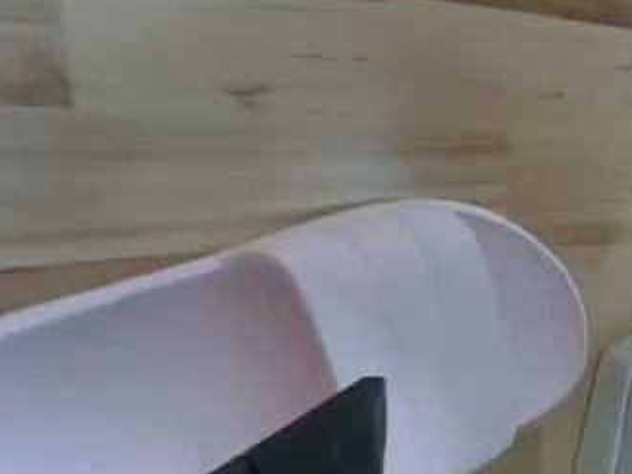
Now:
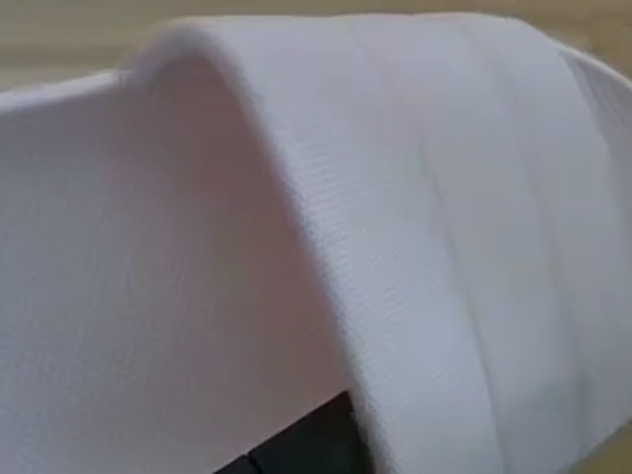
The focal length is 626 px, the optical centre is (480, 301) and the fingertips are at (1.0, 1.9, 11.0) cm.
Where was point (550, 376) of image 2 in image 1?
[446, 432]
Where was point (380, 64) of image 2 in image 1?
[370, 263]
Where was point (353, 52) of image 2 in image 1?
[356, 258]
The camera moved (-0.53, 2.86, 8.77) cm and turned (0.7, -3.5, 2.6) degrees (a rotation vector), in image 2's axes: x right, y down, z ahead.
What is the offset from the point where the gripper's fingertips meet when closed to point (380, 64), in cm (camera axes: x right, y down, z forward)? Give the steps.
Same point in image 1: (370, 263)
Lens distortion: small
Corrected for the turn = (370, 263) rotated by (-0.7, 3.5, -2.6) degrees = (408, 275)
Shift in y = 275 - 64 = 211 px
Pixels from centre = 275 - 301 = -26 px
Depth = (focal length * move down - pixels from centre * move ahead) / shift = (626 * 2.86 - (-26) * 8.77) / 211 = (1790.36 - (-228.02)) / 211 = 2018.38 / 211 = 9.6 cm
Right of the camera = (x - centre x) * depth / focal length = (380 - 480) * 9.6 / 626 = -1.5 cm
Down from the camera = (y - centre y) * depth / focal length = (64 - 301) * 9.6 / 626 = -3.6 cm
From the fingertips = (right, down, depth) - fingertips = (-1.5, -3.6, 9.6) - (1.0, 1.9, 11.0) = (-2.5, -5.5, -1.4) cm
Between the fingers? no
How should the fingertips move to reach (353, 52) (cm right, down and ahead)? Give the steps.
Same point in image 1: (356, 258)
Lens distortion: small
Corrected for the turn = (356, 258) rotated by (-0.7, 3.5, -2.6) degrees = (394, 271)
Shift in y = 271 - 52 = 219 px
Pixels from centre = 271 - 301 = -30 px
Depth = (focal length * move down - pixels from centre * move ahead) / shift = (626 * 2.86 - (-30) * 8.77) / 219 = (1790.36 - (-263.1)) / 219 = 2053.46 / 219 = 9.4 cm
Right of the camera = (x - centre x) * depth / focal length = (353 - 480) * 9.4 / 626 = -1.9 cm
Down from the camera = (y - centre y) * depth / focal length = (52 - 301) * 9.4 / 626 = -3.7 cm
From the fingertips = (right, down, depth) - fingertips = (-1.9, -3.7, 9.4) - (1.0, 1.9, 11.0) = (-2.9, -5.6, -1.6) cm
Between the fingers? no
